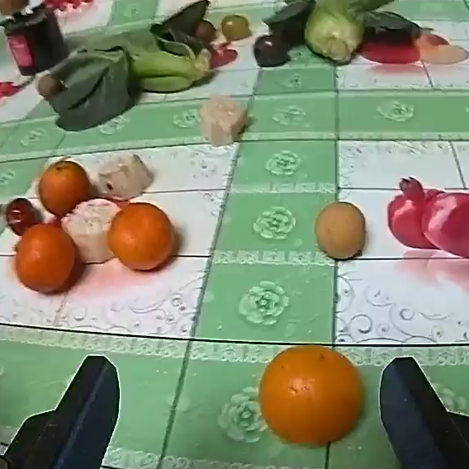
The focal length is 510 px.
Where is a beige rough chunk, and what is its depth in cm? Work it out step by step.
Pixel: (122, 178)
Endpoints: (97, 186), (147, 170)
Apparent span = √((147 - 97)² + (186 - 170)²) = 52 px
Actual span ≈ 3.0 cm
Depth = focal length × actual span / apparent span = 510 × 3.0 / 52 = 29.4 cm
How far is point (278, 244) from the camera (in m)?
0.24
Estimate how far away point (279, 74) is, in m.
0.37
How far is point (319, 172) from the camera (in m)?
0.27
